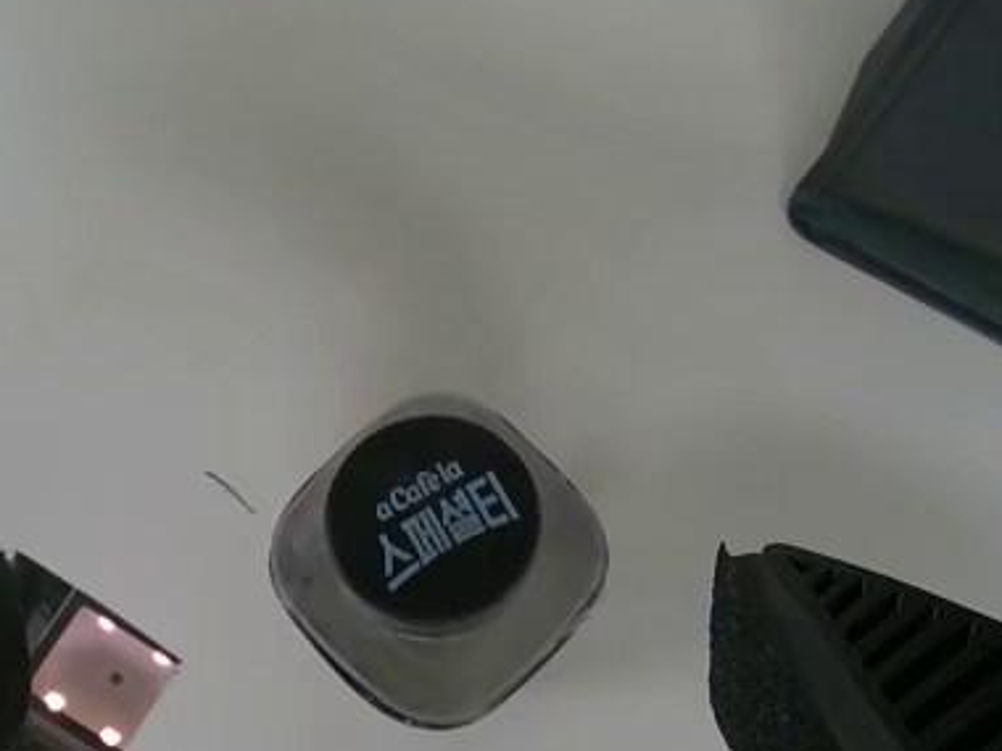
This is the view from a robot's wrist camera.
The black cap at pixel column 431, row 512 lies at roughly 18.5 centimeters from the camera.
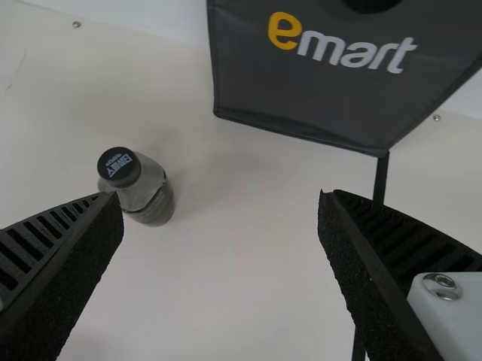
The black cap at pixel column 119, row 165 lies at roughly 29.0 centimeters from the camera.
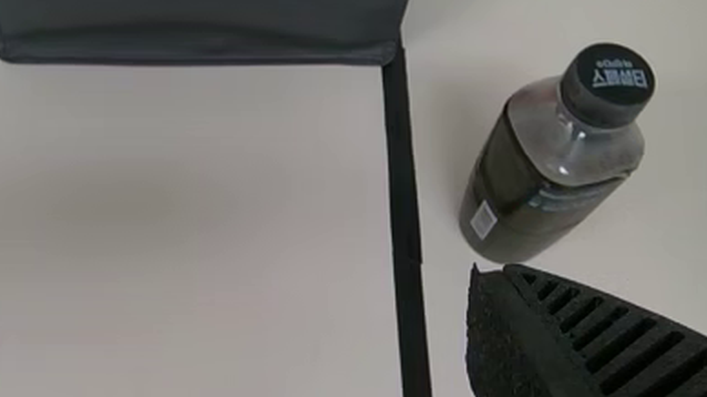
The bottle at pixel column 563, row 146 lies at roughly 36.3 centimeters from the camera.
